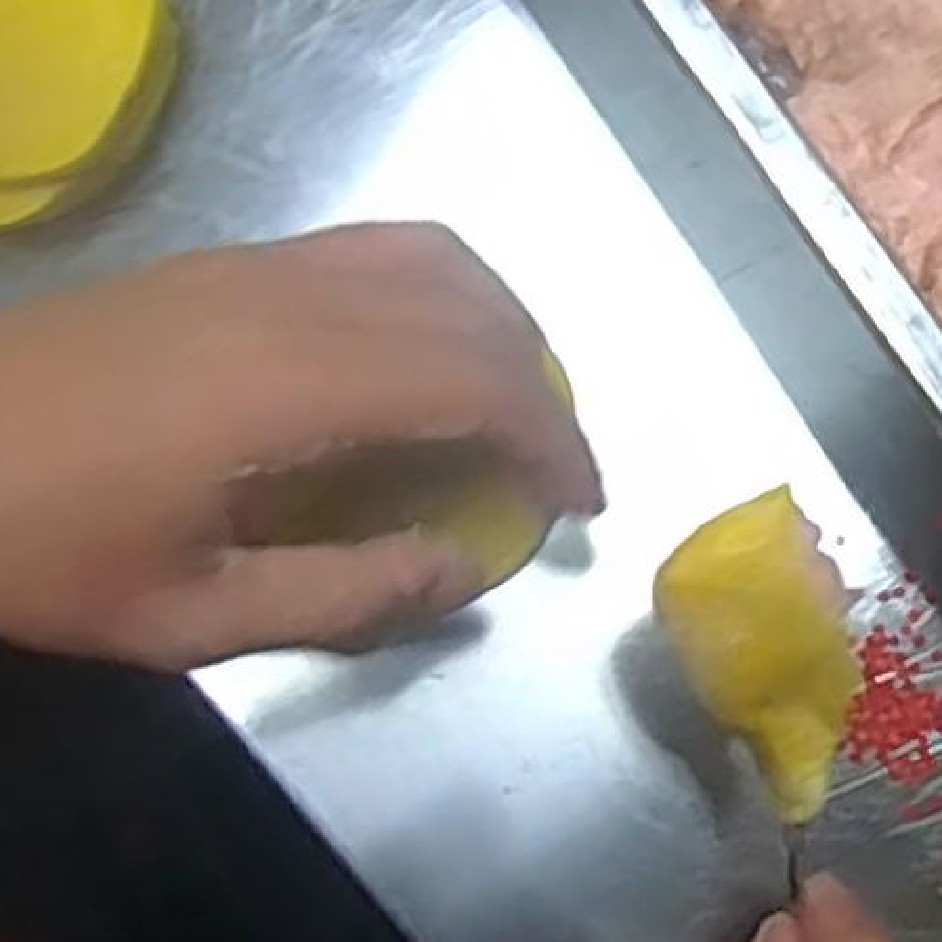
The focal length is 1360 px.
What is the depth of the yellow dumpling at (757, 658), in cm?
25.1
